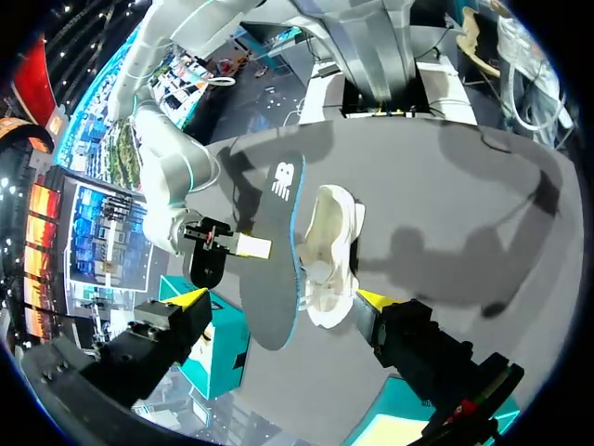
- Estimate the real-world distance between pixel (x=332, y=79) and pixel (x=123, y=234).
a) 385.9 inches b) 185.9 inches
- b)
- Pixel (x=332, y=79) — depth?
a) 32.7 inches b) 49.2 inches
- a)
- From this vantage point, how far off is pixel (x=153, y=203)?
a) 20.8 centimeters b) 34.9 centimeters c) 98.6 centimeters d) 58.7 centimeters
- b)
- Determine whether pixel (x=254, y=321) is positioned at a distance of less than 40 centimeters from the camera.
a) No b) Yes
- b)
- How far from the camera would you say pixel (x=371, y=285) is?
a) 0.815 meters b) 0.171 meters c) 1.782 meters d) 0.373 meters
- d)
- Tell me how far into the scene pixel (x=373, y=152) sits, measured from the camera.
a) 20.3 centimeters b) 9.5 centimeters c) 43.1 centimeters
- c)
